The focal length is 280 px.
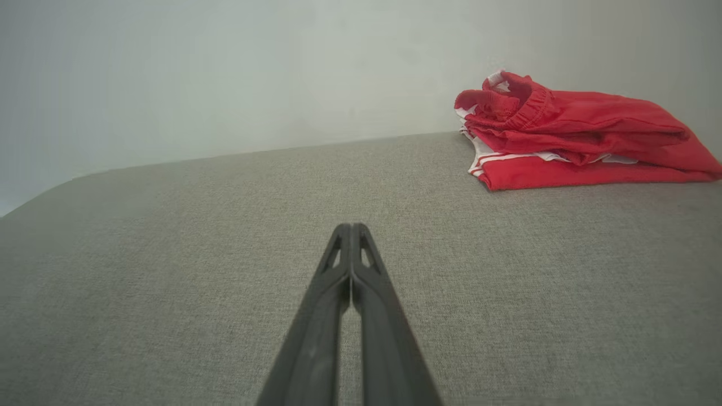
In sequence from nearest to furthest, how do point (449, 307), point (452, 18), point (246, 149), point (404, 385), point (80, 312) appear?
point (404, 385) < point (449, 307) < point (80, 312) < point (452, 18) < point (246, 149)

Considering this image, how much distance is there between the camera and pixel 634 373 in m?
0.125

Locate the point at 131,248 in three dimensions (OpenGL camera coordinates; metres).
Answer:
(-0.212, -0.043, -0.252)

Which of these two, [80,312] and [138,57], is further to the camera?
[138,57]

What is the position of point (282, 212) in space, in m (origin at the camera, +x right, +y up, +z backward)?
(-0.072, -0.010, -0.262)

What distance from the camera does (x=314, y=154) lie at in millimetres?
385

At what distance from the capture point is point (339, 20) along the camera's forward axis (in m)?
0.461

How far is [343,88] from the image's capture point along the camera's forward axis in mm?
521

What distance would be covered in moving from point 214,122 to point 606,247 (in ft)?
2.130

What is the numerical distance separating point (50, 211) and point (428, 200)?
49.5cm

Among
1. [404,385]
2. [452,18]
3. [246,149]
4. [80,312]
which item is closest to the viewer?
[404,385]

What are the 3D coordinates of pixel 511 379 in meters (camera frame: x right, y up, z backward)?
(0.074, -0.087, -0.133)

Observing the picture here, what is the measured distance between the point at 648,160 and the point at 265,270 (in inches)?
13.67

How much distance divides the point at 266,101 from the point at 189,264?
41.2 centimetres

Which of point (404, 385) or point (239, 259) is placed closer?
point (404, 385)

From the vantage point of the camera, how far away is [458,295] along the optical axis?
0.172m

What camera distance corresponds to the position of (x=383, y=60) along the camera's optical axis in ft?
1.601

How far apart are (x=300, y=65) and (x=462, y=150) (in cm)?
34.8

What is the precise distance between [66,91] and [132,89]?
0.170 meters

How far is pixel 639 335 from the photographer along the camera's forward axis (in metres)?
0.138

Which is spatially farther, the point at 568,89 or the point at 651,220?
the point at 568,89

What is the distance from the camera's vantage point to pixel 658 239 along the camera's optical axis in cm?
18.4

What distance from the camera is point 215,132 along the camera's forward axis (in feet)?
1.937
